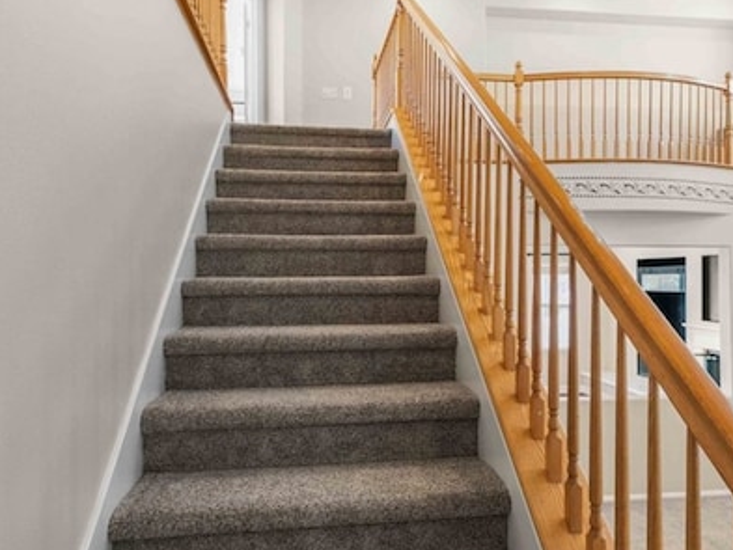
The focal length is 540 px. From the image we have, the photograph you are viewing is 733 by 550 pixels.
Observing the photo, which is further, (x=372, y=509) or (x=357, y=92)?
(x=357, y=92)

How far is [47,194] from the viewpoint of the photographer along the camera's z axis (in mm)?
979

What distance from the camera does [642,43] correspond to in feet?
22.7

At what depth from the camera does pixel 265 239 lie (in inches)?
86.0

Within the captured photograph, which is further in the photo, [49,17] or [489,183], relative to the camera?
[489,183]

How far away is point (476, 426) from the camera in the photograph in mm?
1561

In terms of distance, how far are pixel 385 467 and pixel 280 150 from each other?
1909mm

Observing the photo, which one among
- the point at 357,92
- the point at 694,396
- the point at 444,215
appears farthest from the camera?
the point at 357,92

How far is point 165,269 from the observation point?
181cm

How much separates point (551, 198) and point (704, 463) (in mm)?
5081

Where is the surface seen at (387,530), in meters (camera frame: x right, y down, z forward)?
(0.05, 0.62, 1.30)

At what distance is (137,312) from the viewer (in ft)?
4.94

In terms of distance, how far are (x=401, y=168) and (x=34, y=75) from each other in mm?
2133

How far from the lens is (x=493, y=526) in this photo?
1.33 meters

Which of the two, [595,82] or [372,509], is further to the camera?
[595,82]

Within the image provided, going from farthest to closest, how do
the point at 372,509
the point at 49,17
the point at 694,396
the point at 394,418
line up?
1. the point at 394,418
2. the point at 372,509
3. the point at 49,17
4. the point at 694,396

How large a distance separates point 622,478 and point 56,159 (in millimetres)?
1239

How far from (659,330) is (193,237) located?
173cm

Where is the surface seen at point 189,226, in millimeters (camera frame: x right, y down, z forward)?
(-690, -189, 2112)

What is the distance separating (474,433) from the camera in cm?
156

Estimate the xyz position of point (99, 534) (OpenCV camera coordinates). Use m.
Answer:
(-0.58, 0.57, 1.18)

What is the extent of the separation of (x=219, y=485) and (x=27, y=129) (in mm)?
938

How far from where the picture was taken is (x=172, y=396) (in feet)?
5.35
